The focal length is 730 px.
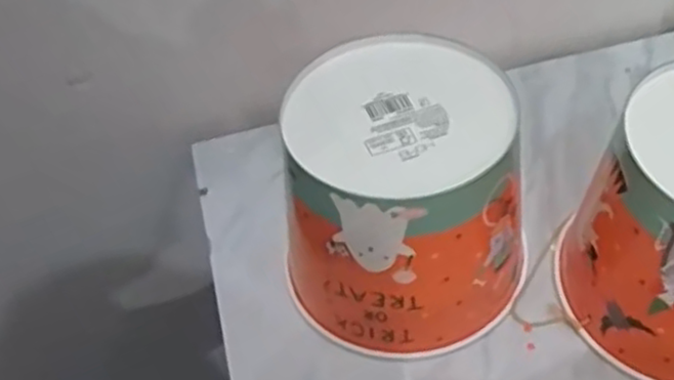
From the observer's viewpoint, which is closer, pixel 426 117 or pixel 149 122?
pixel 426 117

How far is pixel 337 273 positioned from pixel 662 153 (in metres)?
0.187

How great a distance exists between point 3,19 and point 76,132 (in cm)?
11.0

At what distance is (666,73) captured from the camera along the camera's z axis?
0.401 metres

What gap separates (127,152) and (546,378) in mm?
376

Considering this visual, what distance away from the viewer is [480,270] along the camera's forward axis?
1.348 ft

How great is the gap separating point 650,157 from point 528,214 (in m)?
0.146

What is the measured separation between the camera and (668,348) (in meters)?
0.392

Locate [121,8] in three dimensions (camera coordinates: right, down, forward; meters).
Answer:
(-0.144, -0.122, 0.506)

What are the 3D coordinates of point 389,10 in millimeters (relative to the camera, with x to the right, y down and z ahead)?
(41, -137, 556)

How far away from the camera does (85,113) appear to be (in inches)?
22.63

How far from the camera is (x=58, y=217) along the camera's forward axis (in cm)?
64.5

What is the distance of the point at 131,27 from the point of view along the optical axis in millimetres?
520

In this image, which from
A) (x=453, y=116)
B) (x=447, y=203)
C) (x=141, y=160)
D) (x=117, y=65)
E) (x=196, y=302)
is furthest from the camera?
(x=196, y=302)

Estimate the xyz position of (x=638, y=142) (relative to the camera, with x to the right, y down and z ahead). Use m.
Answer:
(0.157, -0.025, 0.369)

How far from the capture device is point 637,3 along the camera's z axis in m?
0.593

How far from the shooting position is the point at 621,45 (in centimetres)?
60.6

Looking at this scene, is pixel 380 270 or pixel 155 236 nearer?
pixel 380 270

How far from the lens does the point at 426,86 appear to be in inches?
16.49

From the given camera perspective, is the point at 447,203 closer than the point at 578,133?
Yes

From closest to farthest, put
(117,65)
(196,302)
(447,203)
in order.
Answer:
(447,203), (117,65), (196,302)

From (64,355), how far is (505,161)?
56.3 centimetres

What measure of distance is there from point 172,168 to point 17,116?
122 mm
